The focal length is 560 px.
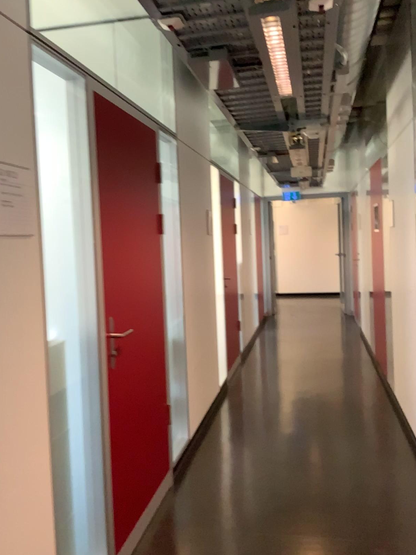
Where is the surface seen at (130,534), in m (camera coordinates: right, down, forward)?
(-0.37, 1.22, 2.69)

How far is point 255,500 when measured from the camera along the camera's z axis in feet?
10.2

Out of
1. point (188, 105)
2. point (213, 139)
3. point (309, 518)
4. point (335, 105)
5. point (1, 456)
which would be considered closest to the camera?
point (1, 456)

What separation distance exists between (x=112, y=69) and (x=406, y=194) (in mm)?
2161

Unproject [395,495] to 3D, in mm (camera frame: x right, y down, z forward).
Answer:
(1031, 1196, 3118)

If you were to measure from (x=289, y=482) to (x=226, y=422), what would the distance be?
1.12 m

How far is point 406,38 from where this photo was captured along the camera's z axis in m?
3.44

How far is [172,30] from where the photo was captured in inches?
89.5

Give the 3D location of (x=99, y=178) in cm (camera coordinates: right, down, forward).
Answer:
(-47, -43, 238)

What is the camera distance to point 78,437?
7.54 feet

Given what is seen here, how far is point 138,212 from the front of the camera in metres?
2.93

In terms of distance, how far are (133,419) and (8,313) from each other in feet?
4.33

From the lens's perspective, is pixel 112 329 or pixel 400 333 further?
pixel 400 333

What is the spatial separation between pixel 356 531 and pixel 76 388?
5.10ft

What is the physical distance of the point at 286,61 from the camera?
2.54 meters

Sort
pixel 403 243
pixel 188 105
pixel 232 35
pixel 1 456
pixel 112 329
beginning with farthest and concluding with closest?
pixel 188 105
pixel 403 243
pixel 112 329
pixel 232 35
pixel 1 456

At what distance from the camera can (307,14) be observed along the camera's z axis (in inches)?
83.9

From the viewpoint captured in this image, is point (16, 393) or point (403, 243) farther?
point (403, 243)

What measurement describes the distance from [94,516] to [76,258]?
108 centimetres

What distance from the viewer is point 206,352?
449 centimetres

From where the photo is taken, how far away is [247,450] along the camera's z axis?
12.4ft

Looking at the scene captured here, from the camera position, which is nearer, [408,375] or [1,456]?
[1,456]

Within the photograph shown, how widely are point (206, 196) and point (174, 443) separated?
2035 mm
